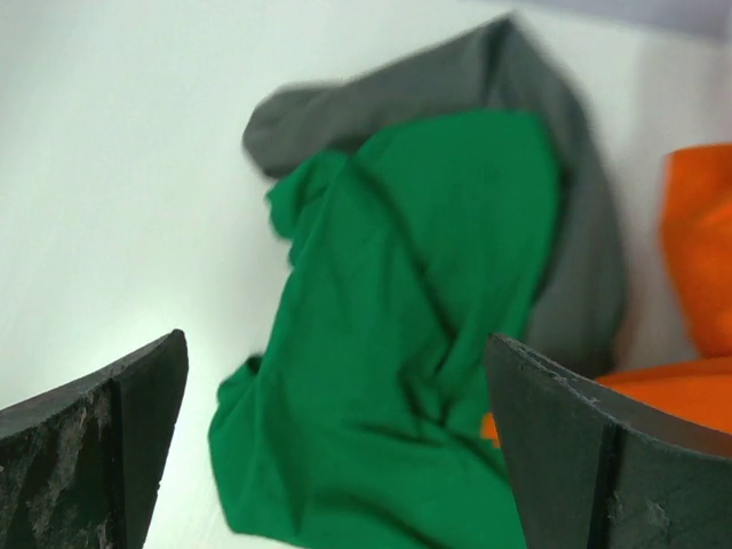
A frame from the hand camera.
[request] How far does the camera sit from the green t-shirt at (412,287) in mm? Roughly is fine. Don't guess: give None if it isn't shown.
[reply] 304 millimetres
